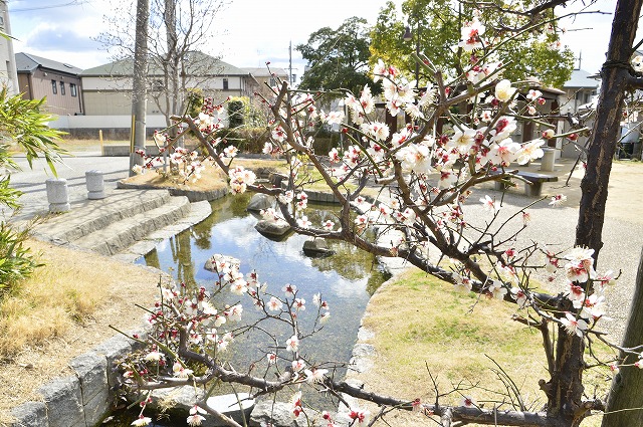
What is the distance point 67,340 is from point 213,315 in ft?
5.02

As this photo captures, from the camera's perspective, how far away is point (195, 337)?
290 centimetres

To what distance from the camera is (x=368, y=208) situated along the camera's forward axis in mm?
2633

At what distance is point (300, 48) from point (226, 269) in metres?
26.5

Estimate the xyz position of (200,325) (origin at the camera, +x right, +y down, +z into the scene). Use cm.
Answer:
(-86, 80, 309)

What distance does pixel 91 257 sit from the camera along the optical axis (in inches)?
216

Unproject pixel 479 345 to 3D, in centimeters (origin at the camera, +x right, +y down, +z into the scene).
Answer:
(141, 117, 386)

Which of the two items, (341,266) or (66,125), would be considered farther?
(66,125)

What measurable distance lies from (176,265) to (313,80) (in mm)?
19178

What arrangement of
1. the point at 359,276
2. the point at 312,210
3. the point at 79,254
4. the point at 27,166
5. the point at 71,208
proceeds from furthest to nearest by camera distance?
the point at 27,166
the point at 312,210
the point at 71,208
the point at 359,276
the point at 79,254

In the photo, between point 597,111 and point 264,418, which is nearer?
point 597,111

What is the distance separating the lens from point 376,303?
491 centimetres

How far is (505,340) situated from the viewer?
391 centimetres

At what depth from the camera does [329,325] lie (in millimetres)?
4879

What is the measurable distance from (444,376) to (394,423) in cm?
68

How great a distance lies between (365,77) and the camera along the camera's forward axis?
23156 mm

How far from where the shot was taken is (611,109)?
157 centimetres

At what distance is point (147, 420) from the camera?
2221 mm

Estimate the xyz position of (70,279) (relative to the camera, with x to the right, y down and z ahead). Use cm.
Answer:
(-244, 65, 422)

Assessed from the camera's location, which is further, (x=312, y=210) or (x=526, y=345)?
(x=312, y=210)

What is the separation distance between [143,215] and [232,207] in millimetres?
2867

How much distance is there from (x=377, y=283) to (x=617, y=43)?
4.94 metres

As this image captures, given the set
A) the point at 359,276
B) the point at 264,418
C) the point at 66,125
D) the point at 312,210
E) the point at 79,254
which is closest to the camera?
the point at 264,418
